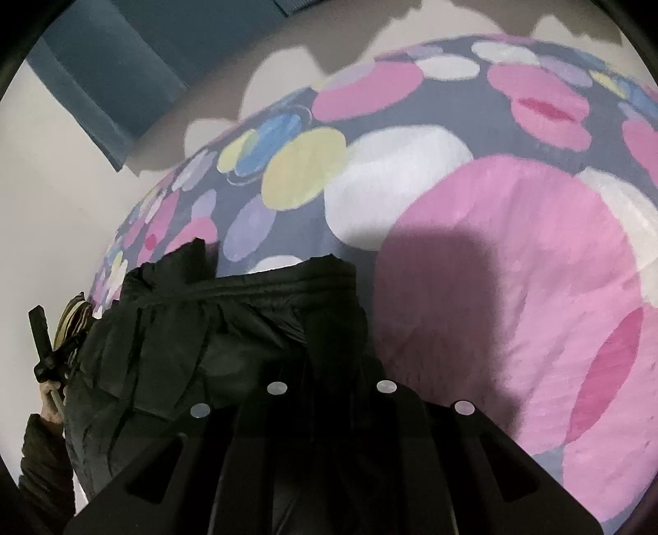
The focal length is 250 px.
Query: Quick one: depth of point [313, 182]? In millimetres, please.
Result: 207 millimetres
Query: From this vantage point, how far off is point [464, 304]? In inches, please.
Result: 4.4 inches
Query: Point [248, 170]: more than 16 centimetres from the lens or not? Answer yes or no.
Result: yes
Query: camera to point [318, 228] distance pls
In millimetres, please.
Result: 183 millimetres
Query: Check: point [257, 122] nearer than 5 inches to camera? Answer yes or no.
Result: no
